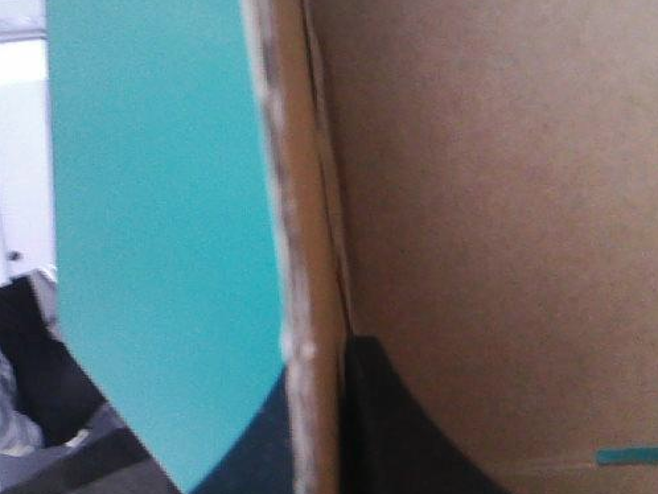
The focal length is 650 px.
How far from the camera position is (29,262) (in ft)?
4.90

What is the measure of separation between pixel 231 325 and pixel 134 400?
0.609ft

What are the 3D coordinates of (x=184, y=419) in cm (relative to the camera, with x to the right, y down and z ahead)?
(-10.5, 12.5, 48.5)

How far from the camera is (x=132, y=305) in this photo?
1.612 feet

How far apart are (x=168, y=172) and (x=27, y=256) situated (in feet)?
4.04

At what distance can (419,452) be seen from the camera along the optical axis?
0.264 feet

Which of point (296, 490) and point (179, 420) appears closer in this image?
point (296, 490)

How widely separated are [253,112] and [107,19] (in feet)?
0.46

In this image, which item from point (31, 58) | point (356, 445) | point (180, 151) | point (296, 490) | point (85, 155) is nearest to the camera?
point (296, 490)

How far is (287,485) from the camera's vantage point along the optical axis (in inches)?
2.92

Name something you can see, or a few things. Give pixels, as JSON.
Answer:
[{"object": "box", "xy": [534, 197]}]

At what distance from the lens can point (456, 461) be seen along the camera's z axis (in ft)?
0.26

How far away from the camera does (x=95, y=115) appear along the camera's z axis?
443 millimetres

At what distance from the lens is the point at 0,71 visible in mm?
1302

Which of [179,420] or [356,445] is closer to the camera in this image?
[356,445]

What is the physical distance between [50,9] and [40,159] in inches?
41.30

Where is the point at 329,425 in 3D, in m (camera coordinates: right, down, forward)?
(0.000, 0.026, 0.096)

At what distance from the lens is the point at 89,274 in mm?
529
